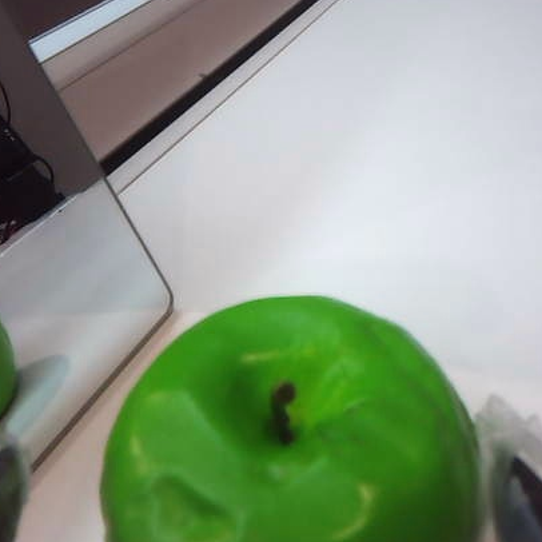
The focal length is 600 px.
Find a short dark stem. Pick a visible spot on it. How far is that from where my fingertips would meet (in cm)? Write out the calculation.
Where the fingertips would meet: at (252, 471), depth ≈ 9.5 cm
Short dark stem: at (283, 393), depth ≈ 11.8 cm
Ahead = object depth − fingertip depth = 11.8 − 9.5 = 2.3 cm
Right of the fingertips ≈ 0.4 cm
Down from the fingertips ≈ -0.6 cm
Distance = √(ahead² + right² + down²) = √(2.3² + 0.4² + (-0.6)²) = 2.4 cm
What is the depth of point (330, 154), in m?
0.308
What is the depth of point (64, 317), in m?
0.191
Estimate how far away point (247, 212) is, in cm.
27.4
